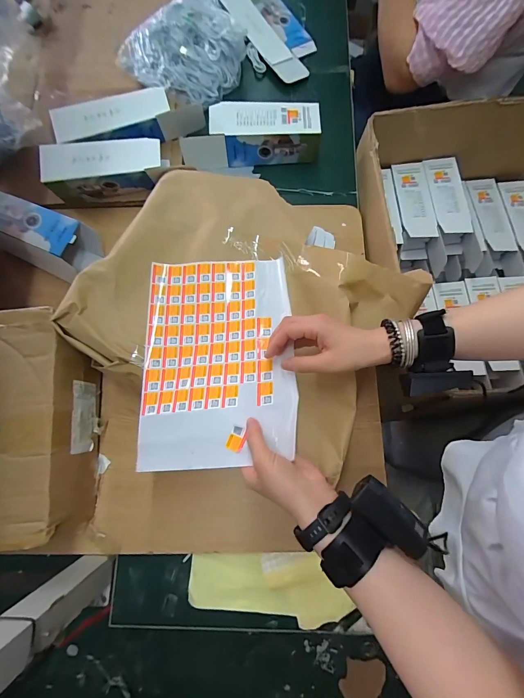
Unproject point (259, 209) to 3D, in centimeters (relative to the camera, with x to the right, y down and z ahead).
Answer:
(-0.4, -22.3, 51.9)

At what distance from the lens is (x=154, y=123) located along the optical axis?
59.4 centimetres

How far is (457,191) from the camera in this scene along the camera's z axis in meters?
0.687

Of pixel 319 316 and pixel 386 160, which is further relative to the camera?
pixel 386 160

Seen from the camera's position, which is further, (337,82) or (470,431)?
(337,82)

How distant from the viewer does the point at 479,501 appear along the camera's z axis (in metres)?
0.341

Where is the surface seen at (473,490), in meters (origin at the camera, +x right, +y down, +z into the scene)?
(0.234, 0.157, 0.360)

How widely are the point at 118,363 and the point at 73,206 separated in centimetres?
38.8

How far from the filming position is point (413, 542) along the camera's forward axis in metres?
0.281

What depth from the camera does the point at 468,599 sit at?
338mm

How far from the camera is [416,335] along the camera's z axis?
347 mm

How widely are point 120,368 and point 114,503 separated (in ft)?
0.725

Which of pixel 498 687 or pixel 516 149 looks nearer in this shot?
pixel 498 687

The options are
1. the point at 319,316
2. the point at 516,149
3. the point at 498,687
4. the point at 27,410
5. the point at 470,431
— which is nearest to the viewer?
the point at 498,687

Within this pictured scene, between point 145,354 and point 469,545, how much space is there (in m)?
0.447

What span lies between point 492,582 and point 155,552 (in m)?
0.425

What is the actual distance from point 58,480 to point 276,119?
68.8 cm

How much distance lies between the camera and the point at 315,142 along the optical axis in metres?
0.621

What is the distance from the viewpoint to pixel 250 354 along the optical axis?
0.430m

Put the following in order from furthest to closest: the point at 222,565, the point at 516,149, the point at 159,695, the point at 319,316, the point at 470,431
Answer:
1. the point at 159,695
2. the point at 516,149
3. the point at 470,431
4. the point at 222,565
5. the point at 319,316

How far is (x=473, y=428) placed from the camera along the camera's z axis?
0.561 m

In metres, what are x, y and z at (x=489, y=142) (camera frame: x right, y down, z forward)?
(0.470, -0.425, 0.671)

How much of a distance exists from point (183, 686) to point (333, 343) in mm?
1350
